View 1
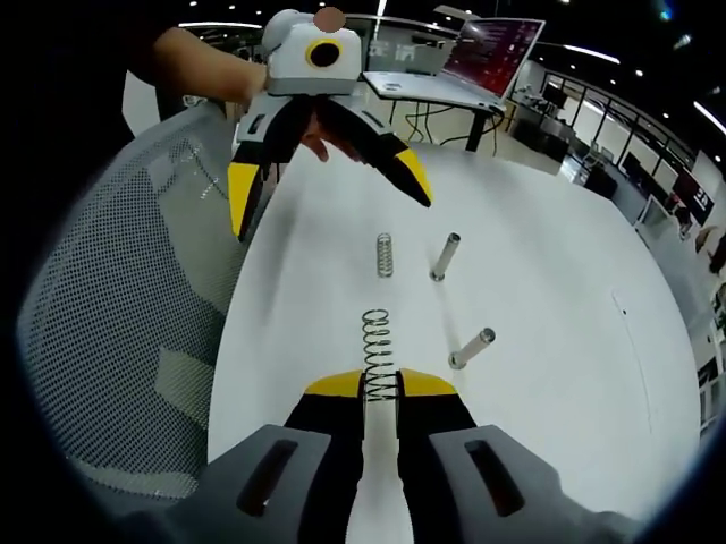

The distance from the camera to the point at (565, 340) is 209 millimeters.
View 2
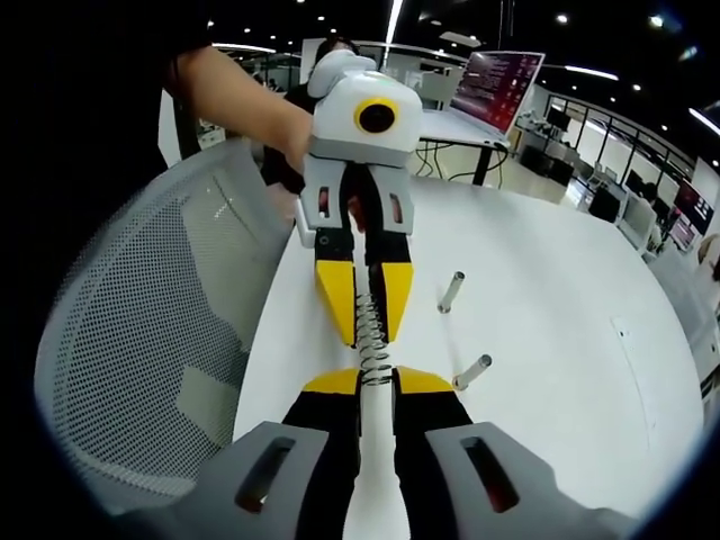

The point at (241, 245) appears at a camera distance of 266 millimeters.
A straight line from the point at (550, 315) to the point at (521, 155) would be 5188 millimeters long.
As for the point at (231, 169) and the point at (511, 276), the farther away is the point at (511, 276).
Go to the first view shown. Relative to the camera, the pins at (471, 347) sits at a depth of 163 millimeters.
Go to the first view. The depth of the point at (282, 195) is 325 millimeters.
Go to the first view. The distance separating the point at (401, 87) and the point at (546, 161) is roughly 4735 millimeters.
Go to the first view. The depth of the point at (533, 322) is 224 millimeters.
